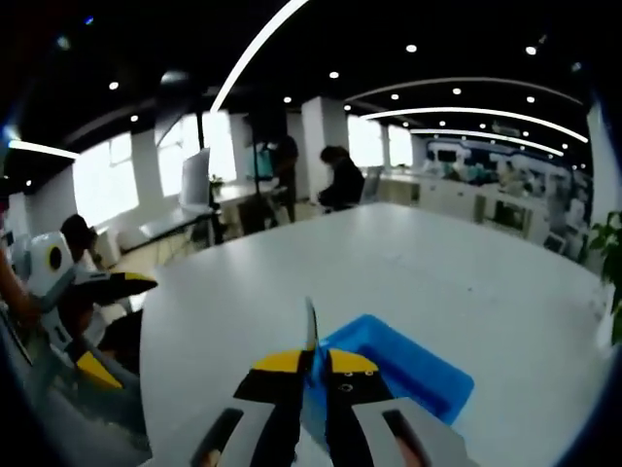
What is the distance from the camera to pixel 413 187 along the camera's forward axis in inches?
137.30

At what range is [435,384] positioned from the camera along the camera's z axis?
0.166m

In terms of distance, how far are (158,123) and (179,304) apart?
0.855 metres

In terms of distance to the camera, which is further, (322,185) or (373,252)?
(322,185)

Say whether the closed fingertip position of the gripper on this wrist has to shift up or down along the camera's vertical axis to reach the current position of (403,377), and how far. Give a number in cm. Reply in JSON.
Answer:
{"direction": "down", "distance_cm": 9.7}

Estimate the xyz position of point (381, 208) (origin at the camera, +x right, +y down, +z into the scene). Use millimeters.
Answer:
(348, -207, 1000)

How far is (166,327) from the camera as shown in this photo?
30.3 centimetres

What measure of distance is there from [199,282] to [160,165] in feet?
12.575

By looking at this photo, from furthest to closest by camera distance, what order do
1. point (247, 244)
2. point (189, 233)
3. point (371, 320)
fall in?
point (189, 233) → point (247, 244) → point (371, 320)

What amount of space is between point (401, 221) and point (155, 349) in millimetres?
891

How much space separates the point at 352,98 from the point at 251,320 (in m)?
4.409

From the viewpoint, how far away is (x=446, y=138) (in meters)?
4.120

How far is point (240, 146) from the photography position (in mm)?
3616

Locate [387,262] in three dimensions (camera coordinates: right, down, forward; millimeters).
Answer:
(183, 32, 488)

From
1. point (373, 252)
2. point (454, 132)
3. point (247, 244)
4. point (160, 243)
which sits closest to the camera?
point (373, 252)

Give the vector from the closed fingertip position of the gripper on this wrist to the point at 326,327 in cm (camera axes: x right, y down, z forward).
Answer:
(1.6, 6.2, 18.3)

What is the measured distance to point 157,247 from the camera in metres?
2.931

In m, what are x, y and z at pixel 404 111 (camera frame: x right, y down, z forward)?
(2.173, -3.281, 3.735)

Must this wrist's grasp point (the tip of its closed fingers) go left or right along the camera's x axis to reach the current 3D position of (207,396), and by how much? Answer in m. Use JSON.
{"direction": "left", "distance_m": 0.141}

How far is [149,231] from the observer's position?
0.586 m

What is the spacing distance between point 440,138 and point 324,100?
11.591 ft

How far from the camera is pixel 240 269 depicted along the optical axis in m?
0.513

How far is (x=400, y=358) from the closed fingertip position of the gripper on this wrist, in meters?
0.151

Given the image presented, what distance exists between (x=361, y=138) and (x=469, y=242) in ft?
16.399

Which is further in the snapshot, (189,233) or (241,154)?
(241,154)

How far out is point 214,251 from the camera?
25.27 inches

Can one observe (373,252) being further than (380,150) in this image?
No
